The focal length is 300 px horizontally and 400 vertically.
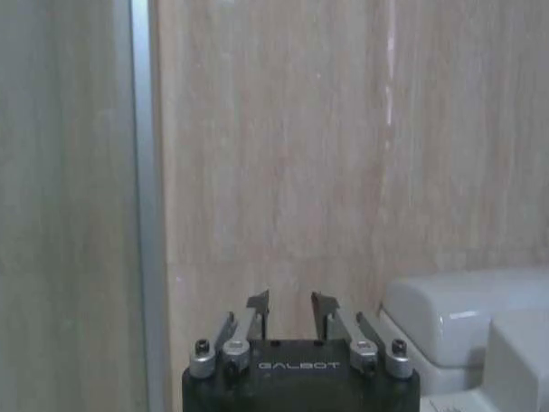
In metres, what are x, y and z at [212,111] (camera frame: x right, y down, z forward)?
(-0.102, -0.115, 0.485)

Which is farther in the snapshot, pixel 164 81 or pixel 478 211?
pixel 478 211

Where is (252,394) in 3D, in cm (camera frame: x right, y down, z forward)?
(-0.9, 5.4, 11.1)

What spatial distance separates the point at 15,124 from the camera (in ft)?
1.414

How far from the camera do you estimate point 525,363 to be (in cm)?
28.4

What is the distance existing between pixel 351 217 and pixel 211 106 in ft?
0.929

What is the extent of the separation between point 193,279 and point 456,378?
403mm

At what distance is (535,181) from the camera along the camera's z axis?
23.20 inches

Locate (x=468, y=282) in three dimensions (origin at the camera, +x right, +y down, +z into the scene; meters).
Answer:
(0.305, 0.090, 0.453)

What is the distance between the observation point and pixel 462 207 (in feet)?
1.859

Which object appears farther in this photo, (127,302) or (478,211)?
(478,211)

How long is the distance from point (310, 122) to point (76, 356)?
1.629ft

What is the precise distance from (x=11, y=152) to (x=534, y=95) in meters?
0.915

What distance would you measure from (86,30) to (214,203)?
0.843ft

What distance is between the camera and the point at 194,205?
488 mm

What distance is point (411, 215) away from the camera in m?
0.550

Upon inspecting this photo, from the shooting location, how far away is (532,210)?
0.593 m

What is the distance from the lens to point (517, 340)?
30.4 centimetres

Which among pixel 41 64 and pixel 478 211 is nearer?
pixel 41 64

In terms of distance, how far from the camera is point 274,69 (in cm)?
49.4

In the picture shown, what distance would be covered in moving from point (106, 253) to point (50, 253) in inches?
3.86
